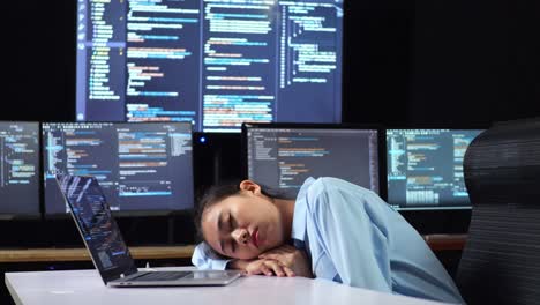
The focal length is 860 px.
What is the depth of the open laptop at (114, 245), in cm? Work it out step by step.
Edges: (57, 174), (227, 285)
True span ≈ 39.2 cm
Apparent span = sqrt((227 - 57)^2 + (285 - 174)^2) = 203 px
Depth = focal length * true span / apparent span = 860 * 39.2 / 203 = 166.1 cm
